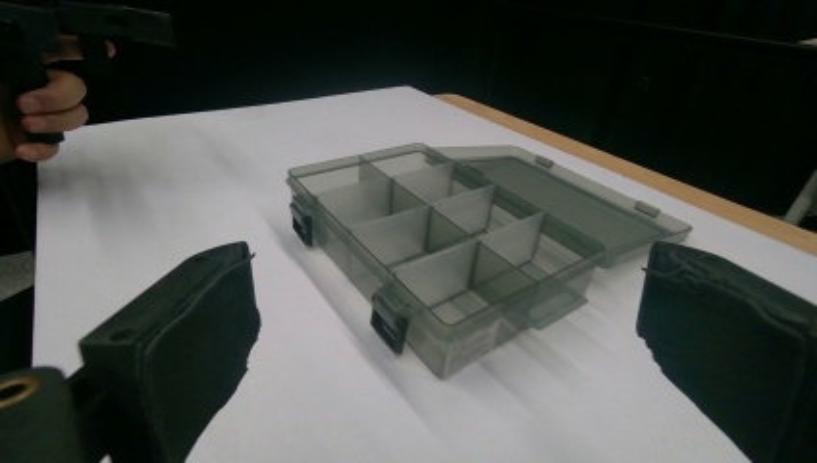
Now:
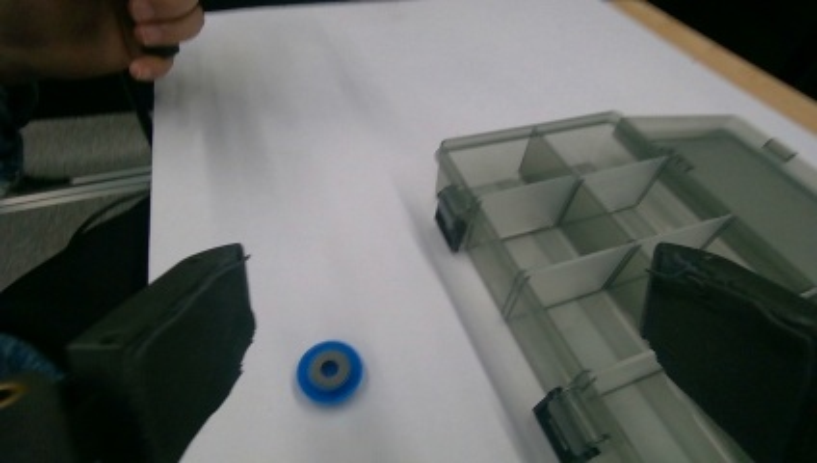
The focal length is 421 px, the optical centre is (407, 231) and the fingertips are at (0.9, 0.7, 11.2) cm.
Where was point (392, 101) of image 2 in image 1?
[258, 165]
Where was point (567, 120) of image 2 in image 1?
[385, 150]
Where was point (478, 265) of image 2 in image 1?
[332, 255]
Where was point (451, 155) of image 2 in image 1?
[299, 180]
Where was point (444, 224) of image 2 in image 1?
[299, 229]
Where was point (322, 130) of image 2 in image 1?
[198, 188]
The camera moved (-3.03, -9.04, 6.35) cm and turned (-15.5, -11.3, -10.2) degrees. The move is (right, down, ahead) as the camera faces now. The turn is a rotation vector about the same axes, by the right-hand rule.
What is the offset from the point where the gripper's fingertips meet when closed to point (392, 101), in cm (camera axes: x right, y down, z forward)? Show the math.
Same point in image 1: (258, 165)
Lens distortion: small
With the camera's turn undone = (258, 165) rotated by (15.5, 11.3, 10.2) degrees = (362, 27)
Parallax in y = 27 - 101 = -74 px
Pixels from centre = 27 - 231 = -204 px
Depth = (focal length * move down - pixels from centre * move ahead) / parallax = (421 * (-9.04) - (-204) * 6.35) / (-74) = (-3805.84 - (-1295.4)) / (-74) = -2510.44 / (-74) = 33.9 cm
Right of the camera = (x - centre x) * depth / focal length = (392 - 407) * 33.9 / 421 = -1.2 cm
Down from the camera = (y - centre y) * depth / focal length = (101 - 231) * 33.9 / 421 = -10.5 cm
Offset = (right, down, depth) - fingertips = (-1.2, -10.5, 33.9) - (0.9, 0.7, 11.2) = (-2.1, -11.2, 22.7) cm
Between the fingers? no
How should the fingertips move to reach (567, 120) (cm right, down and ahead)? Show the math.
Same point in image 1: (385, 150)
Lens distortion: small
With the camera's turn undone = (385, 150) rotated by (15.5, 11.3, 10.2) degrees = (498, 25)
Parallax in y = 25 - 120 = -95 px
Pixels from centre = 25 - 231 = -206 px
Depth = (focal length * move down - pixels from centre * move ahead) / parallax = (421 * (-9.04) - (-206) * 6.35) / (-95) = (-3805.84 - (-1308.1)) / (-95) = -2497.74 / (-95) = 26.3 cm
Right of the camera = (x - centre x) * depth / focal length = (567 - 407) * 26.3 / 421 = 10.0 cm
Down from the camera = (y - centre y) * depth / focal length = (120 - 231) * 26.3 / 421 = -6.9 cm
Offset = (right, down, depth) - fingertips = (10.0, -6.9, 26.3) - (0.9, 0.7, 11.2) = (9.1, -7.6, 15.1) cm
Between the fingers? no
